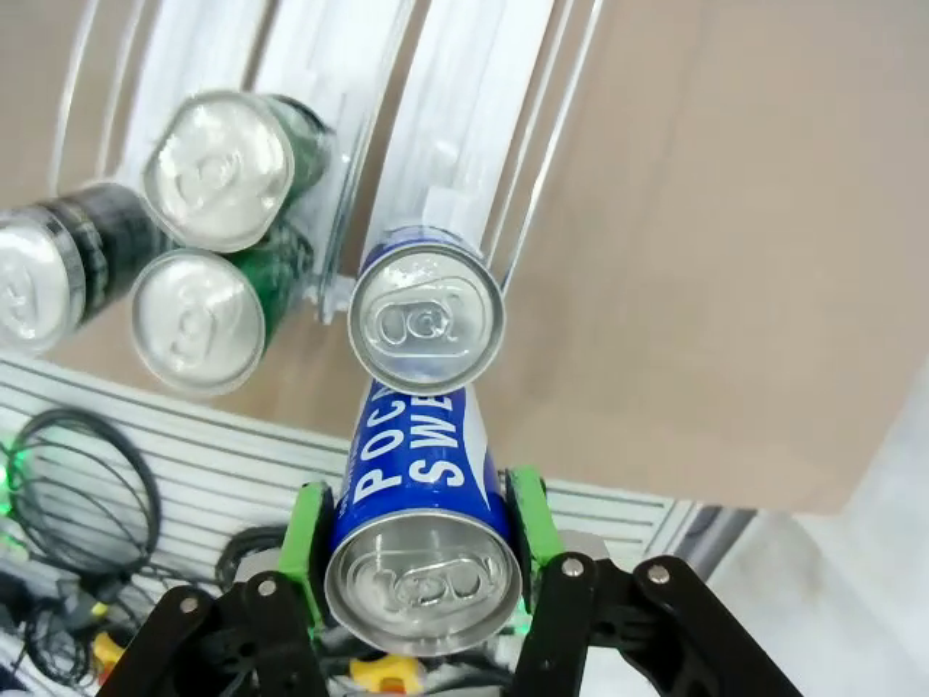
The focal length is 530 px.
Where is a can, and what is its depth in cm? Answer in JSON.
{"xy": [424, 577], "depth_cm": 11.7}
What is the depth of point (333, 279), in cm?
29.5
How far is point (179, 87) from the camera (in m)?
0.236
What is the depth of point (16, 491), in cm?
46.0
